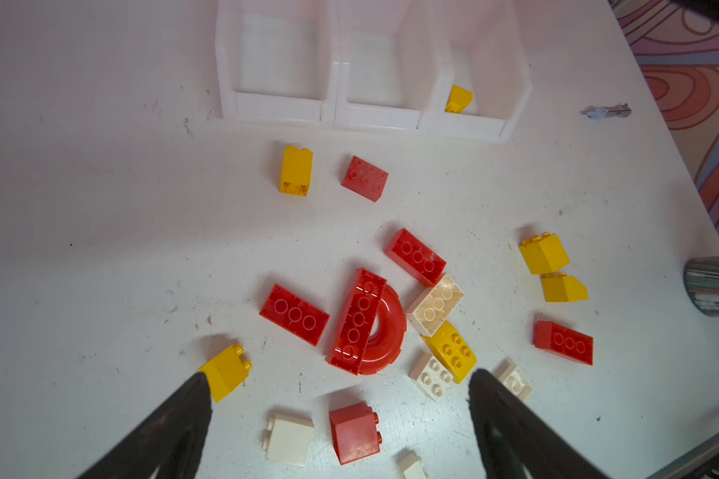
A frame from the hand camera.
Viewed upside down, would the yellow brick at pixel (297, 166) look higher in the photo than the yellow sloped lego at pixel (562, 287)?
no

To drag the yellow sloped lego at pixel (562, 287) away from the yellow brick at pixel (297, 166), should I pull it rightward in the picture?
yes

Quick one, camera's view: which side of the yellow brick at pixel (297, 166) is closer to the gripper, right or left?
right

